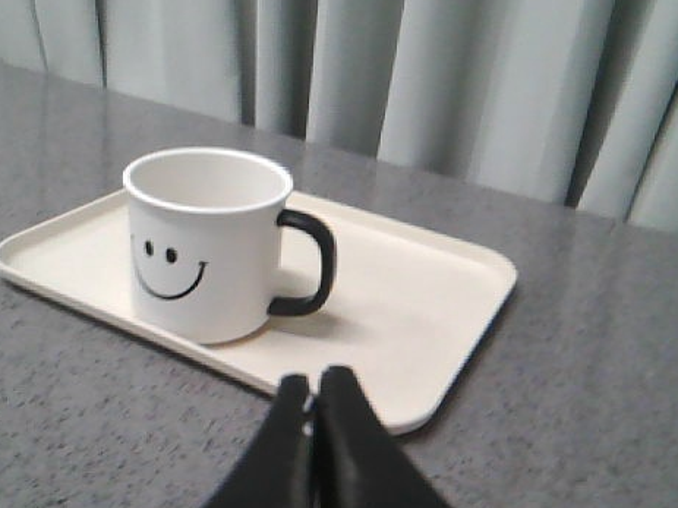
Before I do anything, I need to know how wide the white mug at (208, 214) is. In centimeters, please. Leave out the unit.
11.0

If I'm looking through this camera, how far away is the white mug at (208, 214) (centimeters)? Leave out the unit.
36.4

